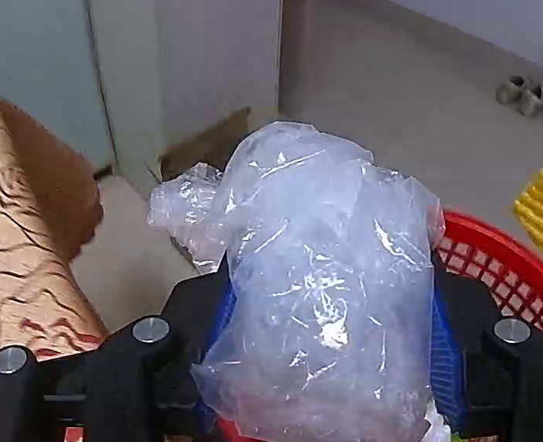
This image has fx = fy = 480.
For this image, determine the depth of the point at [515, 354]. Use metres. 0.072 metres
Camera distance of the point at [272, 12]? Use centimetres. 93.2 centimetres
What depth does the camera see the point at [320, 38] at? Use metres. 1.863 metres
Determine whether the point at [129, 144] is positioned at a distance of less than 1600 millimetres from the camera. Yes
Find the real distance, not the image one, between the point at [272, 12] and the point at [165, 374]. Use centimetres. 96.9 centimetres
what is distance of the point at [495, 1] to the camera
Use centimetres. 158.2 centimetres
